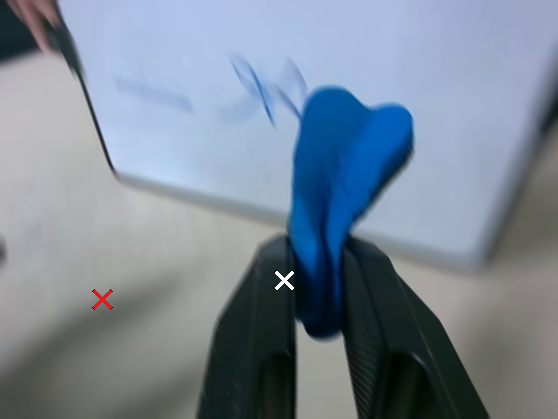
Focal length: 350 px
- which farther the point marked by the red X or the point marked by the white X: the point marked by the red X
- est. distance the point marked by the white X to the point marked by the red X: 20 centimeters
